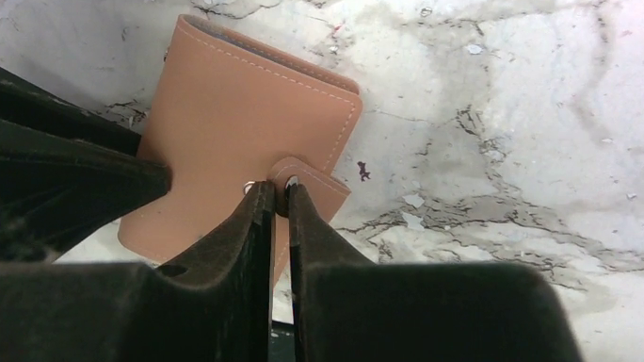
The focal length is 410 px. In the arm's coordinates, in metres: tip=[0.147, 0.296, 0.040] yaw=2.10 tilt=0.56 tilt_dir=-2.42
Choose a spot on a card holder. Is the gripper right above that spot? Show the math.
Card holder: at (254, 112)
Spot straight below the gripper: (285, 184)
Gap right in the image ~ -0.012 m
Gap up in the image ~ 0.027 m
Image right, in the arm's axes = (cos(yaw), sin(yaw)) = (cos(2.10), sin(2.10)) = (-0.505, 0.863)
Image up, in the arm's axes = (-sin(yaw), cos(yaw)) = (-0.863, -0.505)
Move = gap right * image right + gap up * image up = -0.012 * (-0.505, 0.863) + 0.027 * (-0.863, -0.505) = (-0.017, -0.024) m
Goal = tip + move = (0.147, 0.296) + (-0.017, -0.024) = (0.130, 0.272) m
Distance to move = sqrt((-0.017)**2 + (-0.024)**2) = 0.029 m
Lined up (within 0.02 m)? 0.029 >= 0.02, so no
